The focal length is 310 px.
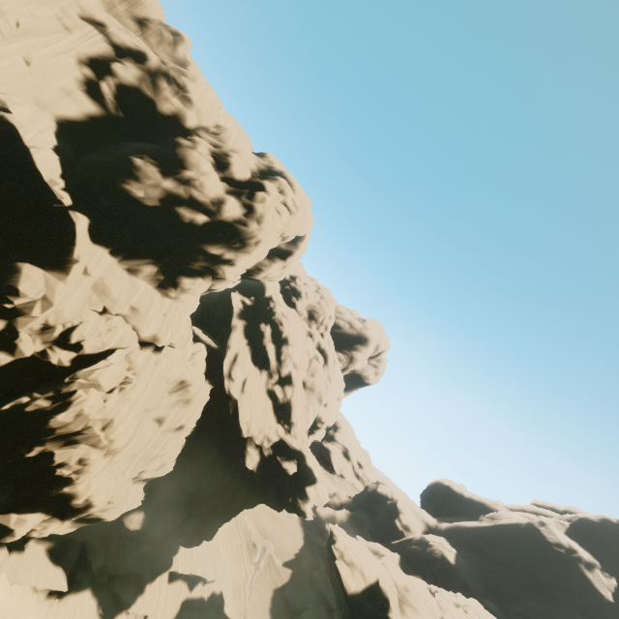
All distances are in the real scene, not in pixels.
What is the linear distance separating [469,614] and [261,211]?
56.5 m

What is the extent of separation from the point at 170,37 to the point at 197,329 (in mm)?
31287

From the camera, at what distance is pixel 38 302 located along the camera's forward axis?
58.5 feet

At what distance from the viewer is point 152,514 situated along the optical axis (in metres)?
31.0

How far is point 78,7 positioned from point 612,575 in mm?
104841

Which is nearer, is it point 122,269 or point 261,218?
point 122,269

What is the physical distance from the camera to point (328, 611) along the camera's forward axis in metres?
51.8

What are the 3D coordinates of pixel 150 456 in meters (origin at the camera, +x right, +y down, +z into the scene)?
(-14.72, 13.64, 28.62)

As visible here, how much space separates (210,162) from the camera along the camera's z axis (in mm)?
25094

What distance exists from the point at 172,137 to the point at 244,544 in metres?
62.4

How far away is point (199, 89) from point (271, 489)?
43200 millimetres

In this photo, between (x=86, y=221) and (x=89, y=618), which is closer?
(x=86, y=221)

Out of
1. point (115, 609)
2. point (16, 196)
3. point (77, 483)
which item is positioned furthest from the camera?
point (115, 609)

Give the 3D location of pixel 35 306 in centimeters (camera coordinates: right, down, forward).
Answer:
(-1566, -19, 1767)

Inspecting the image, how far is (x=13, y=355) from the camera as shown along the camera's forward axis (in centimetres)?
1714

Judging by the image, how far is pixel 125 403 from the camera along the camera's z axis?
68.0 ft

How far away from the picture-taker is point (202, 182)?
23984mm

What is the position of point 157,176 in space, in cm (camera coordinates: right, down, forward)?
(-1096, -957, 2227)

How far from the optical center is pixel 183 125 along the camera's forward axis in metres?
27.1

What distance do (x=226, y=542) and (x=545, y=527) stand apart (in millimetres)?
61309

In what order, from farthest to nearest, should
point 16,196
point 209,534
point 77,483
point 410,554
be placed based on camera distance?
point 410,554, point 209,534, point 77,483, point 16,196

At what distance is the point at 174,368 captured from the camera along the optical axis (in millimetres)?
24797
